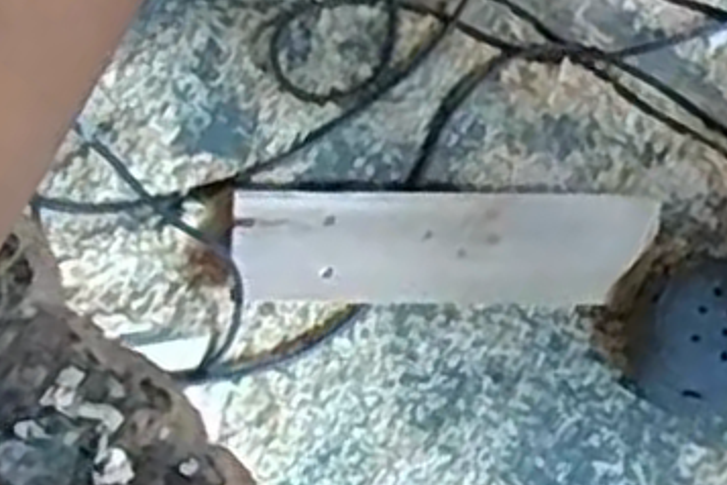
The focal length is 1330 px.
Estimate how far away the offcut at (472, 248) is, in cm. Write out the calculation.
Opposite edges: (230, 242), (648, 248)
Physical size: about 34.4 cm
Apparent size = sqrt((648 - 230)^2 + (248 - 242)^2) = 418 px
Distance from the camera = focal length * physical size / apparent size = 1330 * 34.4 / 418 = 109.5 cm
